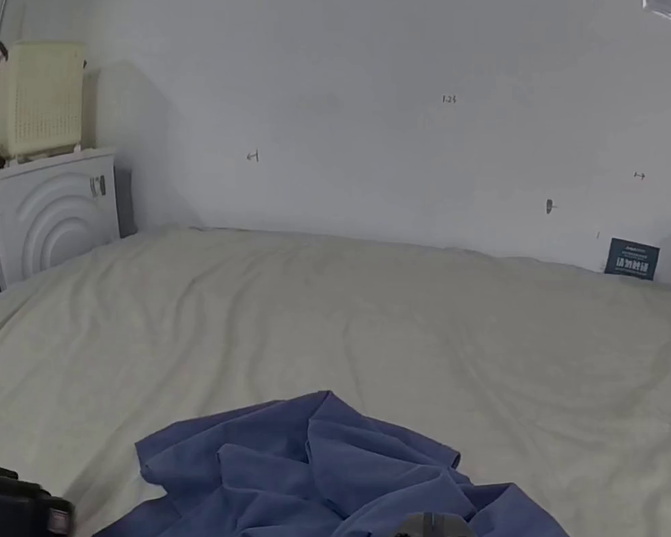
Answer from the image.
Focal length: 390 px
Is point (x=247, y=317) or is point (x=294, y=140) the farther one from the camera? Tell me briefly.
Looks like point (x=294, y=140).
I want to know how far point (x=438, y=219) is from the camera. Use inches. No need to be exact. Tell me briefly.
About 46 inches.
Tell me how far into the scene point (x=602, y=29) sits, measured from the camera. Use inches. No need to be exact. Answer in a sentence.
It's roughly 33 inches from the lens.
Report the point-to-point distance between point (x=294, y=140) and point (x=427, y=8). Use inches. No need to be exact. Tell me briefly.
About 23 inches apart.
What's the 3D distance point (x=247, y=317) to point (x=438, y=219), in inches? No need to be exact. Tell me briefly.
~29 inches
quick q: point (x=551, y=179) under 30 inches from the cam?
no
